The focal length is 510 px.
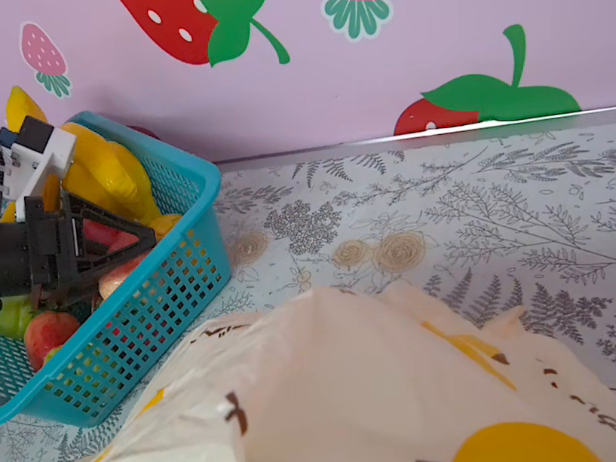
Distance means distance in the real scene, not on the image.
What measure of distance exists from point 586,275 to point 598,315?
0.097ft

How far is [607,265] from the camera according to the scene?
0.36 meters

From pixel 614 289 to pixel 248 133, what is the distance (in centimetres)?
38.5

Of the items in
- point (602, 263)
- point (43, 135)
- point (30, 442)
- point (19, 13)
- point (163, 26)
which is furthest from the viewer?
point (19, 13)

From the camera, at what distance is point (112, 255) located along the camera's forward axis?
39.7 cm

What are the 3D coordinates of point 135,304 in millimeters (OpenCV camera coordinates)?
(-137, 55, 378)

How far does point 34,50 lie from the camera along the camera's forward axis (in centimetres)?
60.7

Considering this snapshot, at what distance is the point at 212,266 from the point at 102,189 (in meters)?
0.13

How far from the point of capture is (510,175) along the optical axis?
439 millimetres

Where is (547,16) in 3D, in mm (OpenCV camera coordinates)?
(168, -145, 437)

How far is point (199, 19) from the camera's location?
20.31 inches

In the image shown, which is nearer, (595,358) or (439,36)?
(595,358)

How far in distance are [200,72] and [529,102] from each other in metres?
0.31

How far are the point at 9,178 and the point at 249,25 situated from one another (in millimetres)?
263

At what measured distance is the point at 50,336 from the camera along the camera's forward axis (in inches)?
16.98

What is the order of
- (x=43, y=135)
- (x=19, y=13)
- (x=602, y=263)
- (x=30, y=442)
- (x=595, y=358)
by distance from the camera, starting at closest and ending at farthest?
(x=595, y=358) → (x=602, y=263) → (x=43, y=135) → (x=30, y=442) → (x=19, y=13)

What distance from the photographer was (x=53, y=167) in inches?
15.74

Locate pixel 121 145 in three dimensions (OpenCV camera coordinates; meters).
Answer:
(-0.200, -0.085, 0.523)

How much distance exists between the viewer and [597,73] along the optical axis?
0.46 meters

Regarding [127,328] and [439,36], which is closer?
[127,328]

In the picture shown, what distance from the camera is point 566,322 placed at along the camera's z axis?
13.62 inches

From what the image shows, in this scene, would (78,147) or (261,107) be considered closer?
(78,147)

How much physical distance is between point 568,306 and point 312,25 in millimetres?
304
